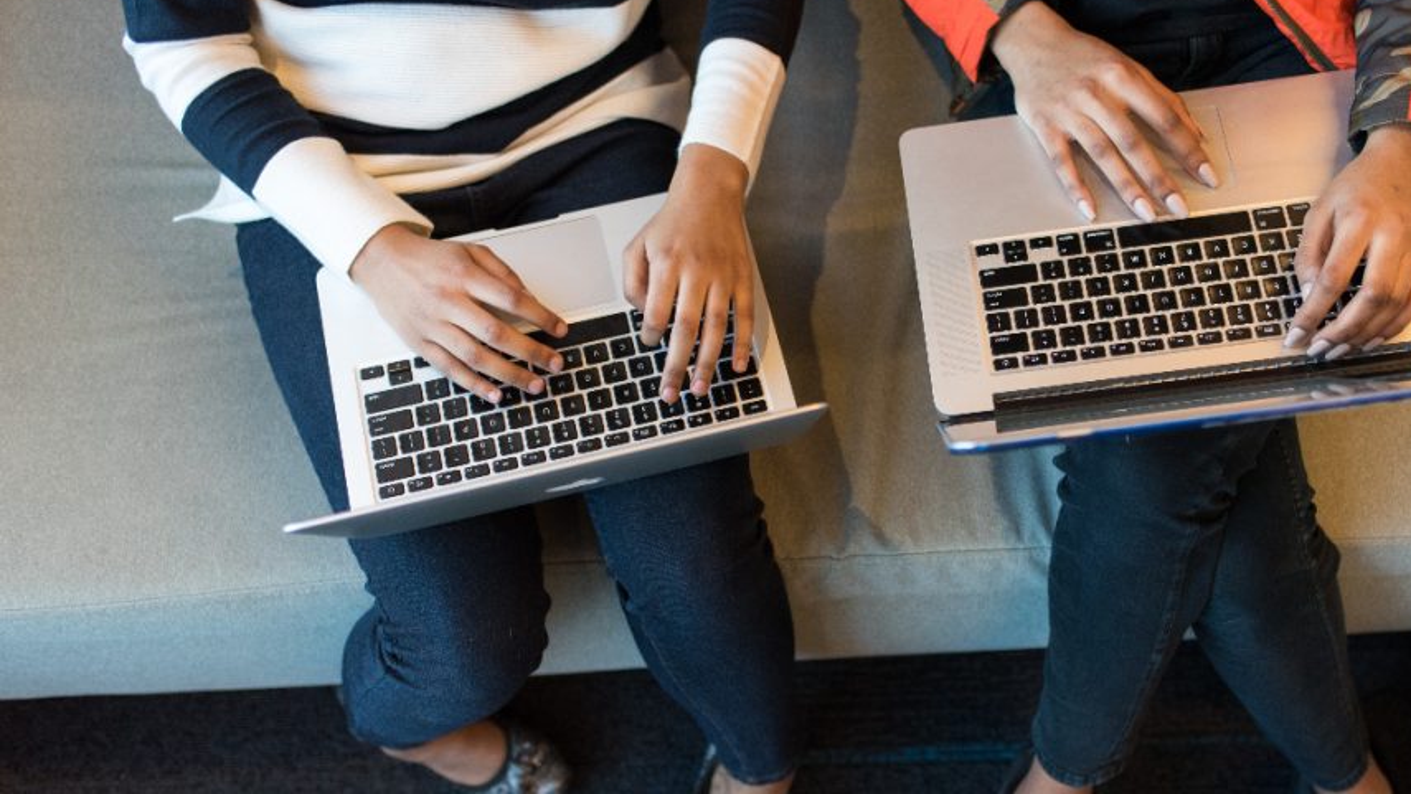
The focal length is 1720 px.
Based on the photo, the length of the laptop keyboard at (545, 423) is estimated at 24.5 centimeters.
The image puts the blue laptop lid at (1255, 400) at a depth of 97.3 centimeters.
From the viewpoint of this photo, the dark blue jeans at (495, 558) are 114.1 centimeters away.
